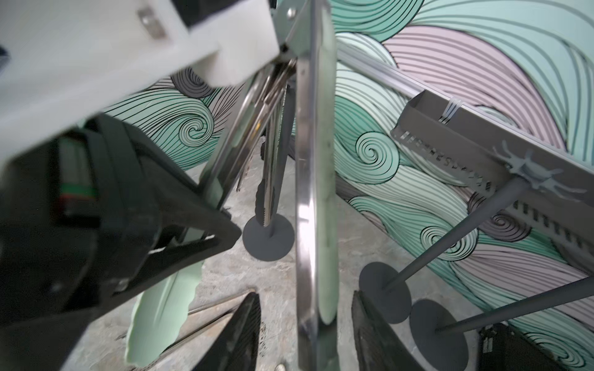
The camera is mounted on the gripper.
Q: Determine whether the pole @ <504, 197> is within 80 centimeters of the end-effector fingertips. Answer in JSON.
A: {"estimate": true}
